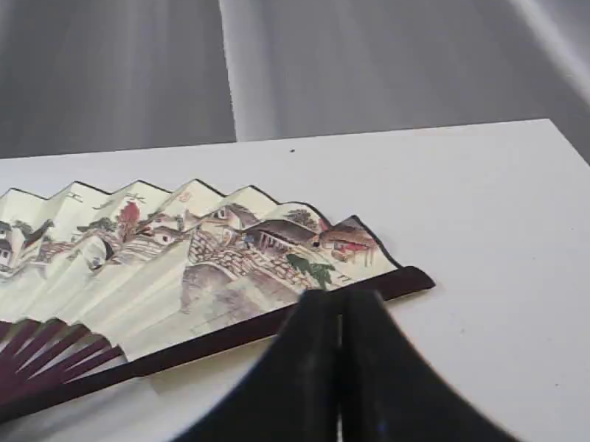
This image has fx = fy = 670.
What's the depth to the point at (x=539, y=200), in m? 0.533
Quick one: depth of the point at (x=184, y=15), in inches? 54.1
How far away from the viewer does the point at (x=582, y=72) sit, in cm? 139.0
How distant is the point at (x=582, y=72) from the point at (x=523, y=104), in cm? 13.8
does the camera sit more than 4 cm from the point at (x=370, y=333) yes
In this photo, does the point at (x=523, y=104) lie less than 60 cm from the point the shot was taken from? no
